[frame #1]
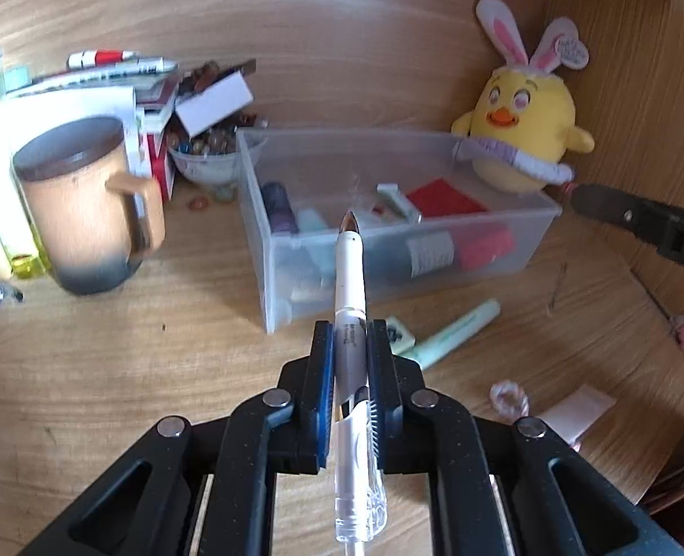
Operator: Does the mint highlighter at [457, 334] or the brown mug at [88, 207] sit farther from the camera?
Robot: mint highlighter
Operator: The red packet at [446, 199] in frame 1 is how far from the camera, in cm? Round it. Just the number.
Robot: 33
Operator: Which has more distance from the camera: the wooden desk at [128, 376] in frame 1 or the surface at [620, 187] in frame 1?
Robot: surface at [620, 187] in frame 1
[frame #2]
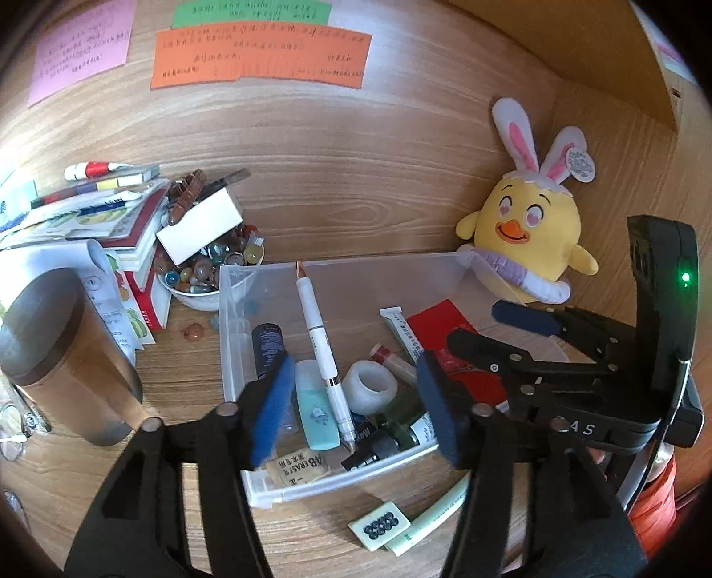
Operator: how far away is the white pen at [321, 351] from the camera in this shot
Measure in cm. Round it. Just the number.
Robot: 18
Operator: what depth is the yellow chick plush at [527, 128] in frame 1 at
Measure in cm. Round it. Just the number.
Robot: 34
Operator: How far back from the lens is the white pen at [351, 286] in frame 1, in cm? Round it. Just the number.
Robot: 14
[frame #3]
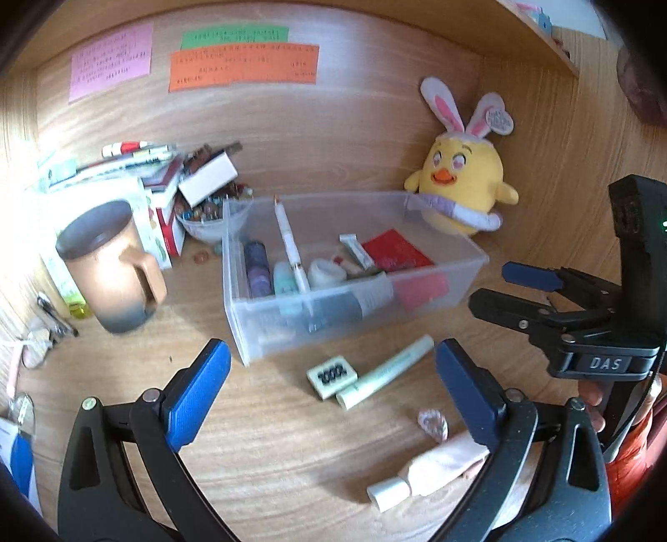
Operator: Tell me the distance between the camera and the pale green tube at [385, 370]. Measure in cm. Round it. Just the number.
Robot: 20
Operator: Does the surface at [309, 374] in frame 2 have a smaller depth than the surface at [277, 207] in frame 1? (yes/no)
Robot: Yes
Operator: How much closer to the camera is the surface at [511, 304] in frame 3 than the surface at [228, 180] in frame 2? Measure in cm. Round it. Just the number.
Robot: 11
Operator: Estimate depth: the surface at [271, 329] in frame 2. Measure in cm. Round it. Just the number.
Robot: 21
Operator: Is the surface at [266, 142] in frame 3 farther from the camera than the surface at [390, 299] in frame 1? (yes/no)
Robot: Yes
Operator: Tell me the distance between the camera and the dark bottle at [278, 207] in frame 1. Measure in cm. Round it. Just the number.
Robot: 28
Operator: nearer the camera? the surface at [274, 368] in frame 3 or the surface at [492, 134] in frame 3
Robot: surface at [274, 368] in frame 3
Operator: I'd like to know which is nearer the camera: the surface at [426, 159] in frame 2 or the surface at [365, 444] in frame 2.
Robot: surface at [365, 444] in frame 2
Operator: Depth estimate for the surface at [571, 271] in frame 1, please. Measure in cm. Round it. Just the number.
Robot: 32
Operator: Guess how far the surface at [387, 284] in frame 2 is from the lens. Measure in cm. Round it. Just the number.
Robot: 26
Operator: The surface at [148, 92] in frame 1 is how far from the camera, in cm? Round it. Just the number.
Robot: 22
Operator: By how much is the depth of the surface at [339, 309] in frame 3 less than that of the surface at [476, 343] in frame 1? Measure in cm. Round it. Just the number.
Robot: 4
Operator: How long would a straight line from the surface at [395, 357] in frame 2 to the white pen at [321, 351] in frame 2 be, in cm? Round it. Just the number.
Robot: 8
